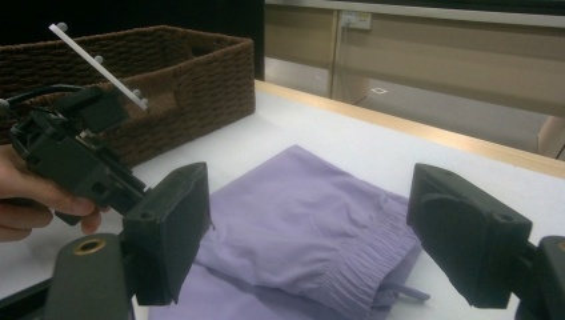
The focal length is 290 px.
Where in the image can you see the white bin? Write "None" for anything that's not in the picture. None
At which pixel can you see the gathered waistband, and how far away, in m? Write "None" for anything that's not in the picture. (360,260), 0.200 m
How distant is the spot at pixel (349,114) from the spot at pixel (179,84)? 0.323 m.
